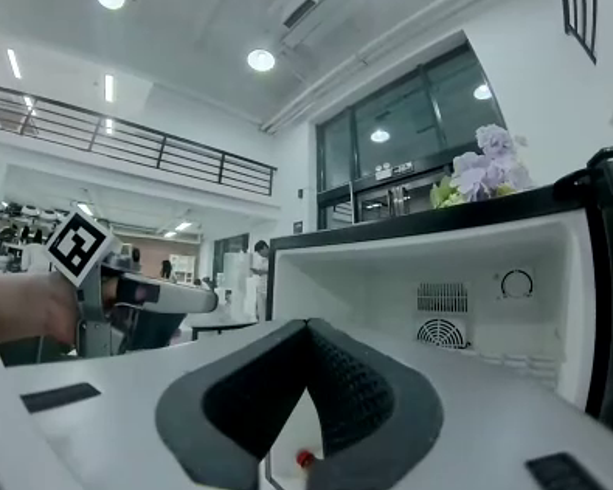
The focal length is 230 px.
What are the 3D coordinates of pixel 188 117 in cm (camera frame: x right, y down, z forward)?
(-263.8, -275.7, 435.8)

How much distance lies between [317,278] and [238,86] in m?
5.766

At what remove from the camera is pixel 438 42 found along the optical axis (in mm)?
2487

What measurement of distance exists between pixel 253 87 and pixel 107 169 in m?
3.597

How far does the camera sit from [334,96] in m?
4.121

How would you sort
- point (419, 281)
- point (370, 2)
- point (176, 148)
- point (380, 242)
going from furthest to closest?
point (176, 148), point (370, 2), point (419, 281), point (380, 242)

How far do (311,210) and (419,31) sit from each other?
3795 mm

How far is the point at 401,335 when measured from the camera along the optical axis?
0.425 metres

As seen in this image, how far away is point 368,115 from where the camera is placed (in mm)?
4011

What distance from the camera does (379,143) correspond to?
3812mm

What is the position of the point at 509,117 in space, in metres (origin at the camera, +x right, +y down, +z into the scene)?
(2.425, -1.415, 1.977)

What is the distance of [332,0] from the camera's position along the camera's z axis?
244.1cm

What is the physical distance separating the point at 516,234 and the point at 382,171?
12.449ft

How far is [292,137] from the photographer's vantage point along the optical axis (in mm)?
5148

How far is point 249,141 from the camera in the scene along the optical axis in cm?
524.9

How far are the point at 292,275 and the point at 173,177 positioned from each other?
448.4 centimetres

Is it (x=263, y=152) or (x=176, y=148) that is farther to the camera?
(x=263, y=152)

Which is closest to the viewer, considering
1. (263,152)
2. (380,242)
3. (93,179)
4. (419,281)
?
(380,242)

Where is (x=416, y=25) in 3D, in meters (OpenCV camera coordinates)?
(1.737, -3.310, 2.456)

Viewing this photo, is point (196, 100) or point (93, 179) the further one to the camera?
point (196, 100)

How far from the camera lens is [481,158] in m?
0.223

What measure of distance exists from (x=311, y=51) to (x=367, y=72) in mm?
1179

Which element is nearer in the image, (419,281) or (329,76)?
(419,281)
